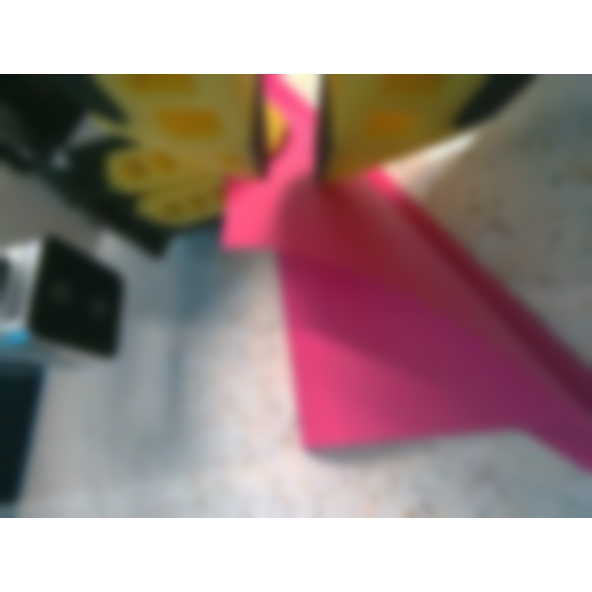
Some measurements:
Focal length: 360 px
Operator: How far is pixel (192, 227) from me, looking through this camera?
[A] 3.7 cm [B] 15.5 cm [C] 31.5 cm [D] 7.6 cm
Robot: [B] 15.5 cm
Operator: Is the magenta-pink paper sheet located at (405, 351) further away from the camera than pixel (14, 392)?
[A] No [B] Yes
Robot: [A] No
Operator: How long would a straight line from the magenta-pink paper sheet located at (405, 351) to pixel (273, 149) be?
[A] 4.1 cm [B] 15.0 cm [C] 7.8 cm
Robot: [C] 7.8 cm
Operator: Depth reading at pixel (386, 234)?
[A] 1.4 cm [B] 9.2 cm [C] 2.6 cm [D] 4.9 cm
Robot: [B] 9.2 cm
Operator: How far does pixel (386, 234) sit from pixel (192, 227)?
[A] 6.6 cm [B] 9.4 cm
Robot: [B] 9.4 cm
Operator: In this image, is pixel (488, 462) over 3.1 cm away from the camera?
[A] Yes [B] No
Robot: [A] Yes
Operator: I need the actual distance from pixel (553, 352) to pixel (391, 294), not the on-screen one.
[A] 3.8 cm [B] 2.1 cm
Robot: [A] 3.8 cm
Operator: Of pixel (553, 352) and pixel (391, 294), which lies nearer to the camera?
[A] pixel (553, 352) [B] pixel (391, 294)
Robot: [A] pixel (553, 352)
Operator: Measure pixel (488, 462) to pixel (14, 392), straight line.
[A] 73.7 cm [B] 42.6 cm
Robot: [A] 73.7 cm
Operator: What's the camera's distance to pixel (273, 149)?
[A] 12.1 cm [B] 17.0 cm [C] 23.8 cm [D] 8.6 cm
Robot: [A] 12.1 cm
